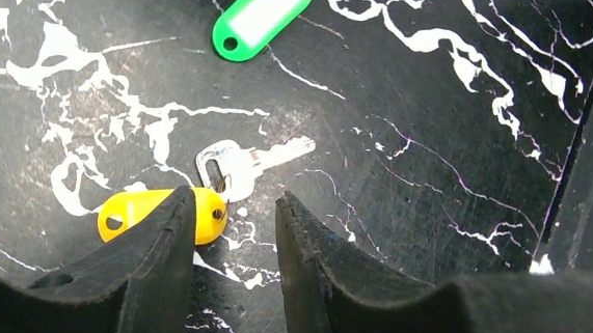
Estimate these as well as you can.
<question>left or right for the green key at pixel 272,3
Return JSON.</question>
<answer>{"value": "right"}</answer>
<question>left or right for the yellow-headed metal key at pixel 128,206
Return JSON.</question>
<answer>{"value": "left"}</answer>
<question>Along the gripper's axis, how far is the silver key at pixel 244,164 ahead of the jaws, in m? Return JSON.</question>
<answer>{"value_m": 0.031}</answer>
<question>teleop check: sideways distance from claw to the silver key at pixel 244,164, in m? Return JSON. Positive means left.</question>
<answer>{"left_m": -0.004}</answer>
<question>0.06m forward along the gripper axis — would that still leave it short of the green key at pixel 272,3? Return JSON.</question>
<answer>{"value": true}</answer>
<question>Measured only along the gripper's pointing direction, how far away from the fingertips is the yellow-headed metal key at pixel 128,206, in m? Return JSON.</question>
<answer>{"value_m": 0.006}</answer>
